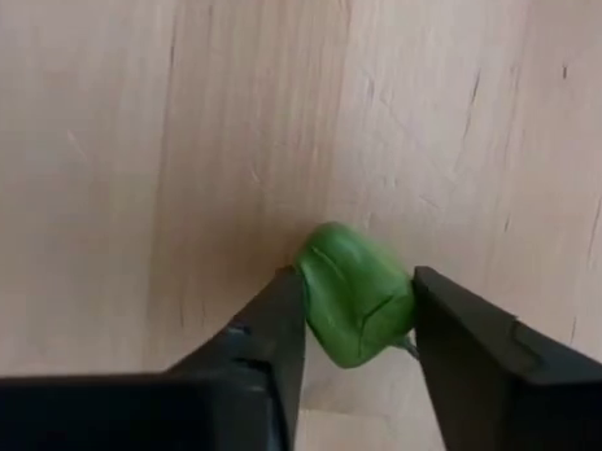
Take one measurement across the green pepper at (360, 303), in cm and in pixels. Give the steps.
Actual span ≈ 3.3 cm
Opposite edges: (318, 228), (385, 346)
Span in pixels = √((385 − 318)² + (346 − 228)²) = 136 px
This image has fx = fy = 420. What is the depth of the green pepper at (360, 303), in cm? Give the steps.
Distance = focal length × actual span / span in pixels = 420 × 3.3 / 136 = 10.2 cm
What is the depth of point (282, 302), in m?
0.083
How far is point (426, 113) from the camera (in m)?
0.114
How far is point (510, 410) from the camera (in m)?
0.060
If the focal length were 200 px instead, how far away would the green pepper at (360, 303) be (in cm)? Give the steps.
Distance = focal length × actual span / span in pixels = 200 × 3.3 / 136 = 4.9 cm
